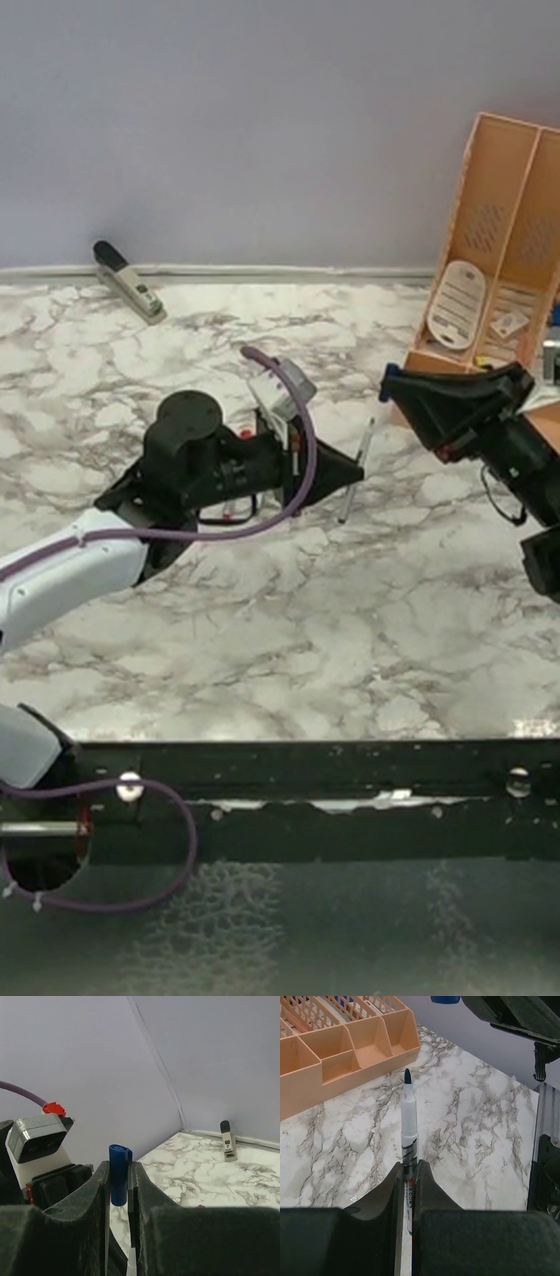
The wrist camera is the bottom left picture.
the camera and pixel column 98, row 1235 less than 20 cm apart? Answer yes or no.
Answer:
yes
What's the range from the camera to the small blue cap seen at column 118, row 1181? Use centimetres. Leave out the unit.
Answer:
14.8
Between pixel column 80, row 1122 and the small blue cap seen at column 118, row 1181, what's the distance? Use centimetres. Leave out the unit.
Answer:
64.6
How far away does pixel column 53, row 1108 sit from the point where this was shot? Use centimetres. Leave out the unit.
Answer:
23.1
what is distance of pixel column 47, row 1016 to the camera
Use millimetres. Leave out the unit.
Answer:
665
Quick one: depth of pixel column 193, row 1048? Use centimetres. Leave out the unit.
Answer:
69.3
